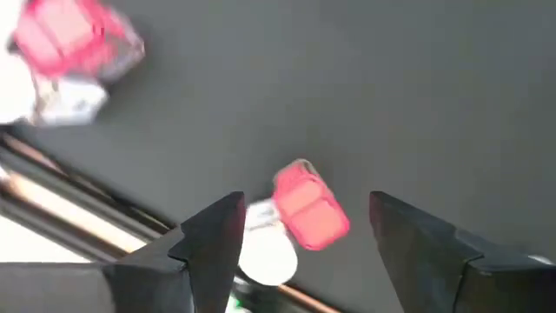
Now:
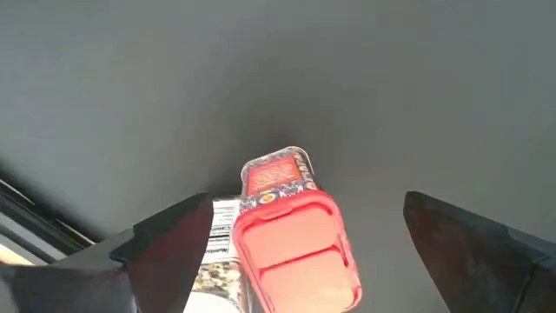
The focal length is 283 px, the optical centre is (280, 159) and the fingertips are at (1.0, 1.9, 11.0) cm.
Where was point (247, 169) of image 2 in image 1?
[276, 177]
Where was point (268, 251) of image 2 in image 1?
[292, 207]
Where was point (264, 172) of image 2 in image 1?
[286, 176]
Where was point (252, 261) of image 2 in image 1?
[285, 213]
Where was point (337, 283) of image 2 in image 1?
[333, 218]
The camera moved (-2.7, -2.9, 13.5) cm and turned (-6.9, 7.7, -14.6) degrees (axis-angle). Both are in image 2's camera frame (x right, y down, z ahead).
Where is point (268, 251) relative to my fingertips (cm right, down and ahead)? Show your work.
In image 1: (292, 207)
Lens distortion: small
Corrected for the turn = (292, 207) rotated by (6.9, -7.7, 14.6) degrees = (246, 170)
Disparity in y = 170 - 251 = -81 px
Pixels from centre = 170 - 159 = 11 px
Depth = (focal length * move down - pixels from centre * move ahead) / disparity = (283 * (-2.9) - 11 * 13.5) / (-81) = (-820.7 - 148.5) / (-81) = -969.2 / (-81) = 12.0 cm
Right of the camera = (x - centre x) * depth / focal length = (268 - 280) * 12.0 / 283 = -0.5 cm
Down from the camera = (y - centre y) * depth / focal length = (251 - 159) * 12.0 / 283 = 3.9 cm
Offset = (right, down, depth) - fingertips = (-0.5, 3.9, 12.0) - (1.0, 1.9, 11.0) = (-1.5, 2.0, 1.0) cm
Between the fingers? no
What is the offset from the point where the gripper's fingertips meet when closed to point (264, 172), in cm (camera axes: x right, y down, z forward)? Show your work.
In image 1: (286, 176)
Lens distortion: small
Corrected for the turn = (286, 176) rotated by (6.9, -7.7, 14.6) degrees = (248, 138)
Disparity in y = 138 - 172 = -34 px
Pixels from centre = 138 - 159 = -21 px
Depth = (focal length * move down - pixels from centre * move ahead) / disparity = (283 * (-2.9) - (-21) * 13.5) / (-34) = (-820.7 - (-283.5)) / (-34) = -537.2 / (-34) = 15.8 cm
Right of the camera = (x - centre x) * depth / focal length = (264 - 280) * 15.8 / 283 = -0.9 cm
Down from the camera = (y - centre y) * depth / focal length = (172 - 159) * 15.8 / 283 = 0.7 cm
Offset = (right, down, depth) - fingertips = (-0.9, 0.7, 15.8) - (1.0, 1.9, 11.0) = (-1.9, -1.2, 4.8) cm
Between the fingers? no
